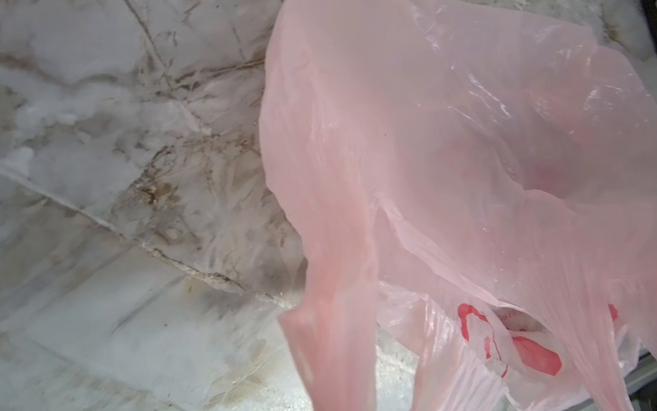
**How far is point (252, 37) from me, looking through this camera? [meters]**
0.267 m

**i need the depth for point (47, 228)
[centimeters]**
21.4 cm

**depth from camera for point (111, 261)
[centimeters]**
21.9 cm

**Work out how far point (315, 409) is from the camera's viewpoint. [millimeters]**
84 mm

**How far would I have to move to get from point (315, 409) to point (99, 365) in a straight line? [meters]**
0.197 m

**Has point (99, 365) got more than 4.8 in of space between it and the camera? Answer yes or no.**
Yes

